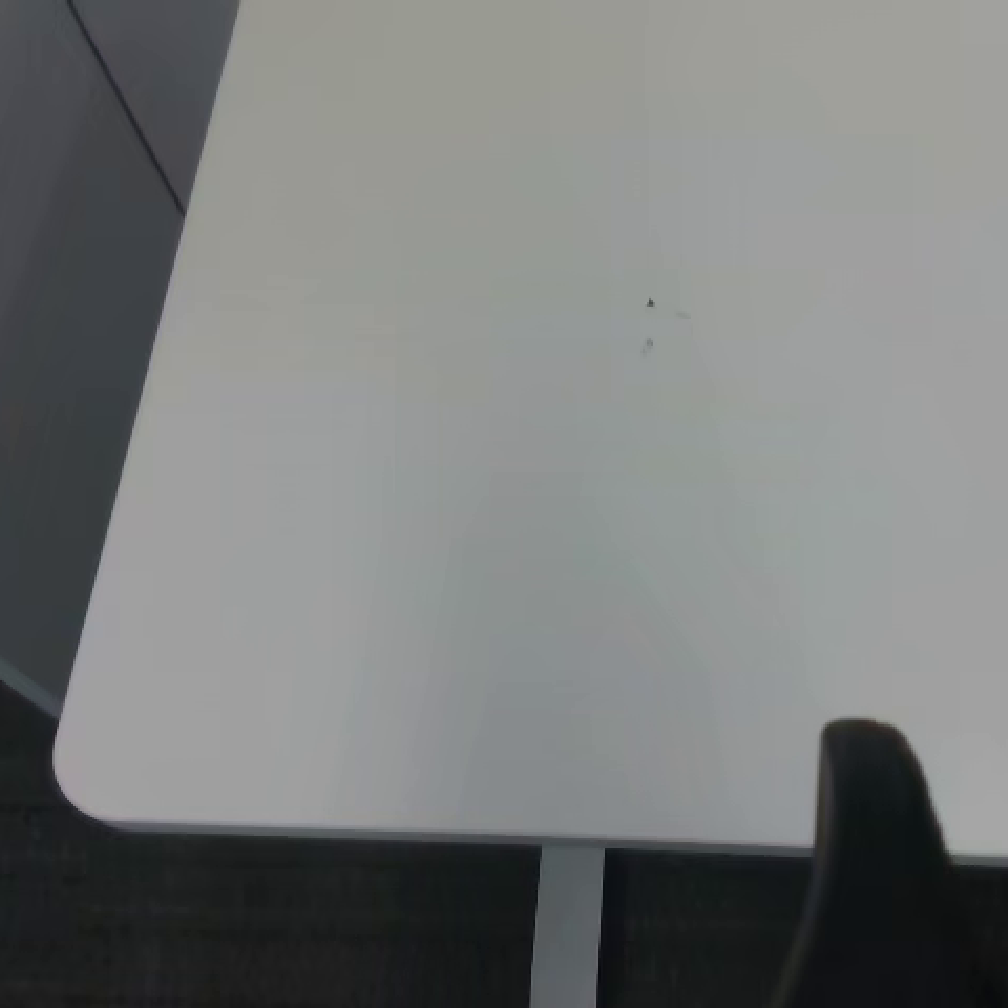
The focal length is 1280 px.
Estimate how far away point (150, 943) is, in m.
1.371
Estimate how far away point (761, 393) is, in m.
0.542
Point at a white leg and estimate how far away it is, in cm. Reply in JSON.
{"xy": [565, 964], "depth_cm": 132.5}
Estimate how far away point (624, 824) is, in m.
0.466
